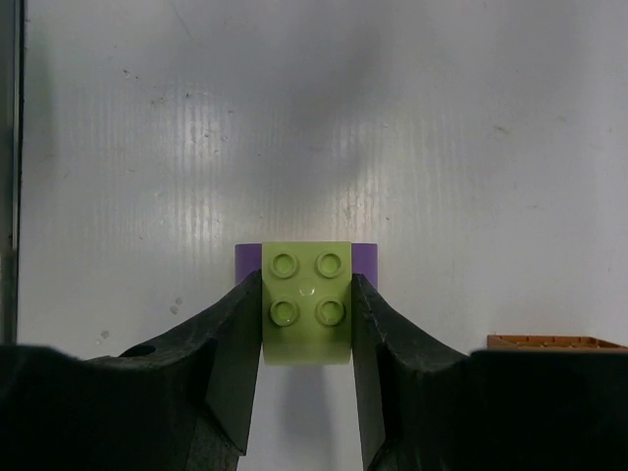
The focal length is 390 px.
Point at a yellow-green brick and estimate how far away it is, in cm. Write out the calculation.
Position in the image: (306, 275)
Edges: (307, 242), (307, 363)
Apparent span = 363 - 242 = 121 px
Actual span ~ 4.1 cm
Depth = focal length * actual span / apparent span = 390 * 4.1 / 121 = 13.2 cm
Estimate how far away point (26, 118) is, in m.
0.208
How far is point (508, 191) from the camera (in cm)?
21.9
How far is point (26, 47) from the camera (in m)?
0.210
